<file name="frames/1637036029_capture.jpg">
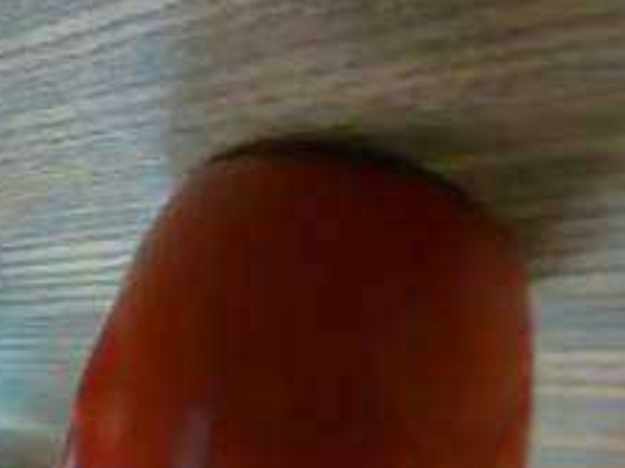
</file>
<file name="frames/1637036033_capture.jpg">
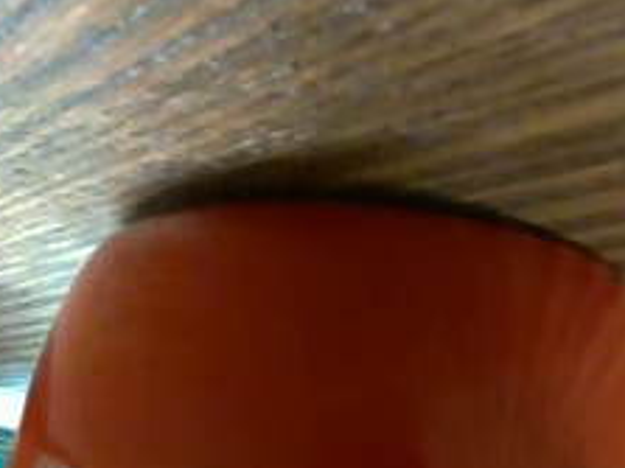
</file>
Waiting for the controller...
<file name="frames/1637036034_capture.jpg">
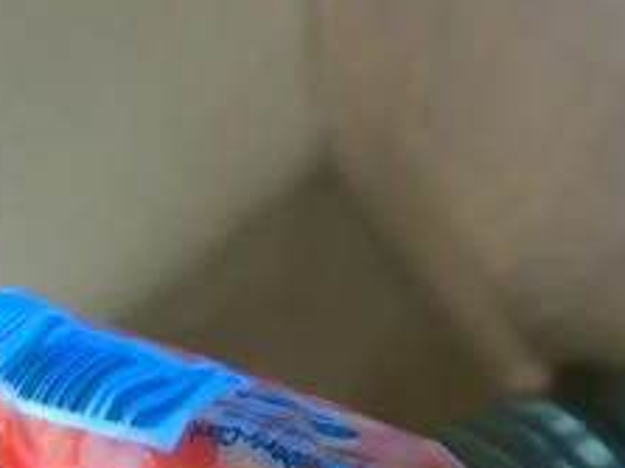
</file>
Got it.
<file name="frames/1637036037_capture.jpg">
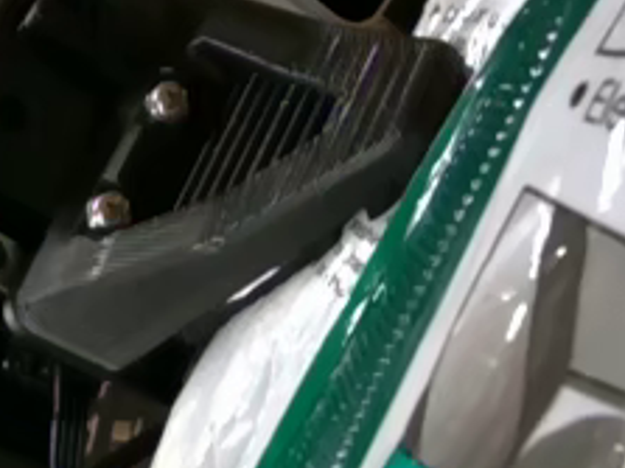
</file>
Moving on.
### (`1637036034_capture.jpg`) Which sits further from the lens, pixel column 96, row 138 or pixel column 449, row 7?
Pixel column 96, row 138.

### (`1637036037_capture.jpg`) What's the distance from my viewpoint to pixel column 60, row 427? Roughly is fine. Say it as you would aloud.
Twenty-five centimetres.

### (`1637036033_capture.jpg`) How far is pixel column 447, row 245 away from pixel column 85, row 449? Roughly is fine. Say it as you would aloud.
Three centimetres.

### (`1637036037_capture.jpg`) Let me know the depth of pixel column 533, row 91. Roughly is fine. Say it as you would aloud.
Eight centimetres.

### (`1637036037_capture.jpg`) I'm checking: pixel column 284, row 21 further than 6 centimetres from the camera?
Yep.

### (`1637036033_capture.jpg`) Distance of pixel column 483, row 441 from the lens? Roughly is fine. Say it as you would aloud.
Six centimetres.

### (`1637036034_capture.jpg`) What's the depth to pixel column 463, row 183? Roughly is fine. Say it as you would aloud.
Fifty-nine centimetres.

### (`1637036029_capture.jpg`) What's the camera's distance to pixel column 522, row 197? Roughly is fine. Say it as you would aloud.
Twelve centimetres.

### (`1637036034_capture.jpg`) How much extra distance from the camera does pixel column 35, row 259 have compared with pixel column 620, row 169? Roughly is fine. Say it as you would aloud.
Twenty-five centimetres.

